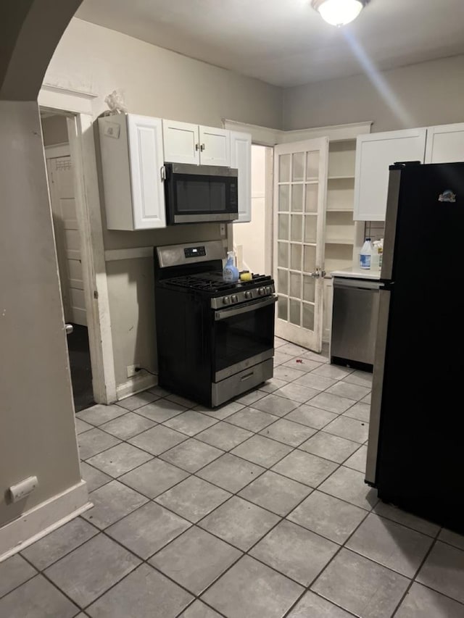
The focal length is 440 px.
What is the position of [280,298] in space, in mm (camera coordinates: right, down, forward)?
(525, -111, 4742)

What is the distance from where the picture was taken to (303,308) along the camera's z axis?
175 inches

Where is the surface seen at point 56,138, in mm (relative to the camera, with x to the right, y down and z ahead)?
(-1932, -1880, 4801)

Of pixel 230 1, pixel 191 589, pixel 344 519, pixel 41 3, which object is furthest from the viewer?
pixel 230 1

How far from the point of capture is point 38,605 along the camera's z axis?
1.63 m

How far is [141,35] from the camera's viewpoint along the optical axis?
2.95 m

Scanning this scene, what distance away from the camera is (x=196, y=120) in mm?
3551

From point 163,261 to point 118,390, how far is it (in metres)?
1.04

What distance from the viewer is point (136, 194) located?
284 cm

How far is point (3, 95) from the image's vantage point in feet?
5.42

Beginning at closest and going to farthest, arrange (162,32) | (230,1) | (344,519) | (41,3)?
(41,3)
(344,519)
(230,1)
(162,32)

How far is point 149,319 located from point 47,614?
7.05ft

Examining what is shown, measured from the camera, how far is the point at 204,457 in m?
2.57

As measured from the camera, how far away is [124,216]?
2912 mm

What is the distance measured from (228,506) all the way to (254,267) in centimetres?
383

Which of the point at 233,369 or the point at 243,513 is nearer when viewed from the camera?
the point at 243,513

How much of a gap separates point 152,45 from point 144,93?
1.11 feet

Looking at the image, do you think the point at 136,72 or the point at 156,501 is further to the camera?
the point at 136,72

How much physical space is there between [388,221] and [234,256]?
2.32 meters

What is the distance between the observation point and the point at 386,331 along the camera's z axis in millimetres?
2020

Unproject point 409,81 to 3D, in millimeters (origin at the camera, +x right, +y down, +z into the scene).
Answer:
(1524, -1950, 3727)

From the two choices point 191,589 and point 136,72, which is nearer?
point 191,589

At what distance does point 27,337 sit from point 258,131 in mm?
3163
